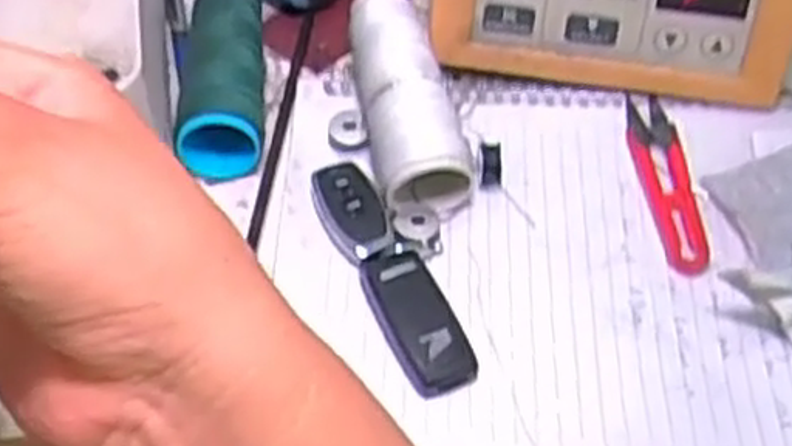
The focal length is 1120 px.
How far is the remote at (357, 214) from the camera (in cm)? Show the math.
Endpoints: (328, 166), (373, 256)
Physical size ≈ 4.6 cm
Size in the image = sqrt((373 - 328)^2 + (256 - 166)^2) = 101 px
Depth = focal length * physical size / size in the image = 1120 * 4.6 / 101 = 51.0 cm
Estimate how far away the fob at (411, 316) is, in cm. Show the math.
Endpoints: (379, 256), (451, 393)
Physical size ≈ 6.5 cm
Size in the image = sqrt((451 - 379)^2 + (393 - 256)^2) = 155 px
Depth = focal length * physical size / size in the image = 1120 * 6.5 / 155 = 47.0 cm
